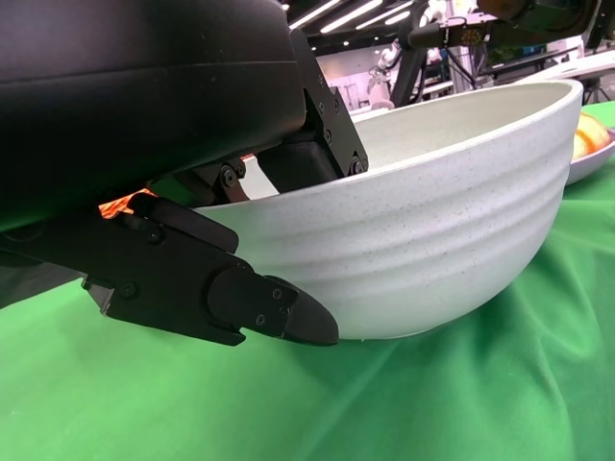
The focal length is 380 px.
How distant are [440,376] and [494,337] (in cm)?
3.2

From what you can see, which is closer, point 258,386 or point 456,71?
point 258,386

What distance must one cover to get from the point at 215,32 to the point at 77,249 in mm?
56

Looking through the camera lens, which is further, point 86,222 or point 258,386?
point 258,386

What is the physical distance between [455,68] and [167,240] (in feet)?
9.487

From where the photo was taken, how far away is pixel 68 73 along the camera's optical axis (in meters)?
0.061

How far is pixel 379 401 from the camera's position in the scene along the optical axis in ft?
0.499

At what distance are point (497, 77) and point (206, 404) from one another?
3.493 meters

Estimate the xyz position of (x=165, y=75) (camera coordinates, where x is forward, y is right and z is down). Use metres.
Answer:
(0.071, -0.028, -0.030)

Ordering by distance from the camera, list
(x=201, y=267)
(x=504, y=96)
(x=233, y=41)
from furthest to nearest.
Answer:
1. (x=504, y=96)
2. (x=201, y=267)
3. (x=233, y=41)

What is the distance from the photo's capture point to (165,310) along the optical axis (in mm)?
96

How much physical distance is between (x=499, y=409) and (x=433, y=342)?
0.141ft

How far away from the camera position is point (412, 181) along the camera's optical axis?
0.114 metres

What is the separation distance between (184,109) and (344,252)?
0.074m

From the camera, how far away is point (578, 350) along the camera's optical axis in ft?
0.508

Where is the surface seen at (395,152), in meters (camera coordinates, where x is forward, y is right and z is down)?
(0.291, 0.063, -0.061)

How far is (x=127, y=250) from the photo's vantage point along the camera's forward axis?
9.0cm

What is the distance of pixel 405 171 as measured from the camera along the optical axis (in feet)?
0.367

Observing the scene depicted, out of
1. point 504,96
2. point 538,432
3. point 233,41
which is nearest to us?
point 233,41

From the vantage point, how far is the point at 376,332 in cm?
16.3

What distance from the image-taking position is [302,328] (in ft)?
0.413

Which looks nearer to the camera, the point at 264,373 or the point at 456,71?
the point at 264,373

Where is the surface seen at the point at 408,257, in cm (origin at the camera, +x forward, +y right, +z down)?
(13.1, 3.3, 0.9)
